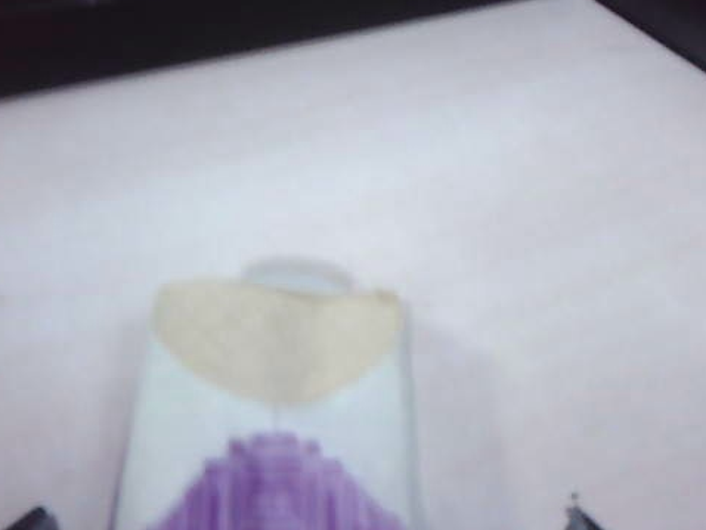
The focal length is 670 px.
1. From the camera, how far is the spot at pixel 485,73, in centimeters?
25.1 centimeters.
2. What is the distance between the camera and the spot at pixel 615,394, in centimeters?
15.7 centimeters.
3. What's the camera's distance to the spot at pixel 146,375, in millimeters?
122 millimeters.
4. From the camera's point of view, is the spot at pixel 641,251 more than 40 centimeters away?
No.
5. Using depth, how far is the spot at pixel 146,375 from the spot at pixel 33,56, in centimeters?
15.0 centimeters.
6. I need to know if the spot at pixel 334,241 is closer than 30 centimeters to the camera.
Yes.
